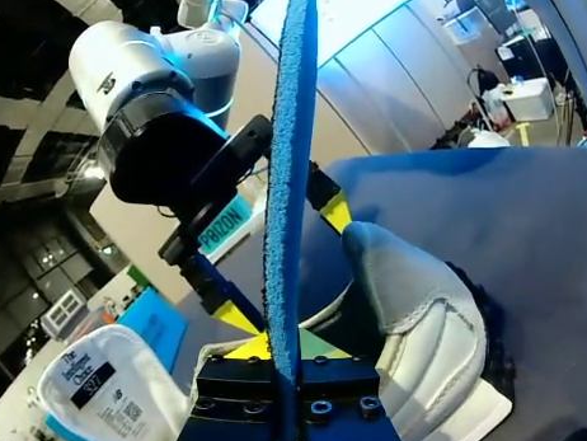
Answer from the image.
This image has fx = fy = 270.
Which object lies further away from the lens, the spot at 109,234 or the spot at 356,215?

The spot at 109,234.

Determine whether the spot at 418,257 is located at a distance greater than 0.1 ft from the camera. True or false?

True.

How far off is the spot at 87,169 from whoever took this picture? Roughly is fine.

17 ft.

